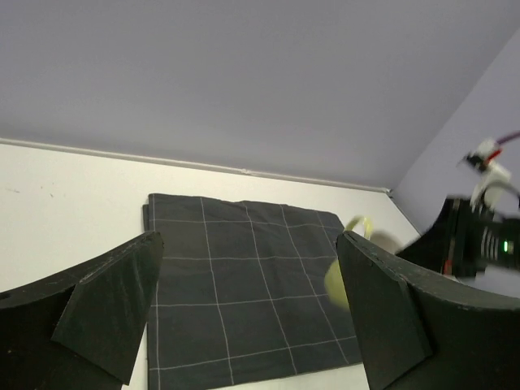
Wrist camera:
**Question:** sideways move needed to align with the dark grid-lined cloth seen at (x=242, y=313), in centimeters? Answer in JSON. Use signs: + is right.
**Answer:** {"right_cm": -2.5}

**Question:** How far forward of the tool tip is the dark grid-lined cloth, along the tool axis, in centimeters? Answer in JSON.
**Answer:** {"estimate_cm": 9.6}

